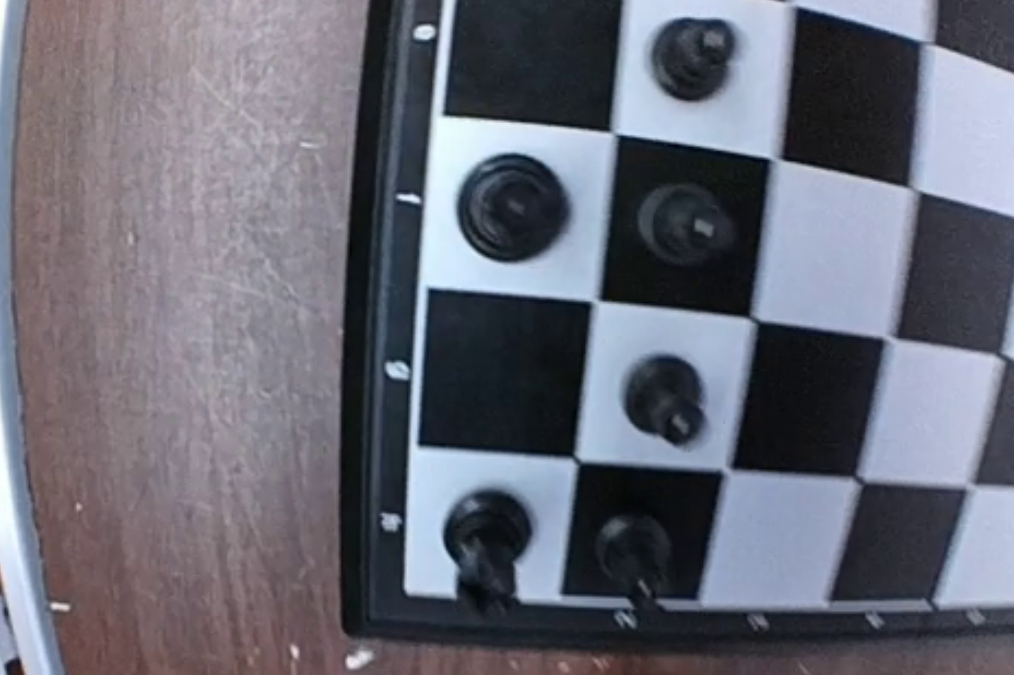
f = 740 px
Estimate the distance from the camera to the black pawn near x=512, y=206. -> 124 mm
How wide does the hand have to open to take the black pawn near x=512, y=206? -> 19 mm
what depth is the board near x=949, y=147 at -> 128 mm
